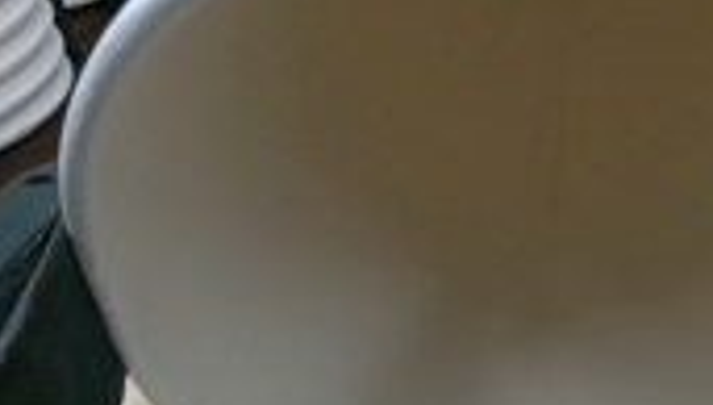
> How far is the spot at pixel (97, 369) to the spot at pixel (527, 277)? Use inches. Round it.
2 in
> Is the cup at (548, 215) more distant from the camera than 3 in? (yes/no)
yes
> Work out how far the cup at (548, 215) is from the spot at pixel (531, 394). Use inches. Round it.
1 in
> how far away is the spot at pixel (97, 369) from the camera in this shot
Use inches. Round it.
3 in
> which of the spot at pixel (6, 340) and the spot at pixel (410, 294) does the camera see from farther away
the spot at pixel (410, 294)
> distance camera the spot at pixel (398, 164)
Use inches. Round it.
5 in
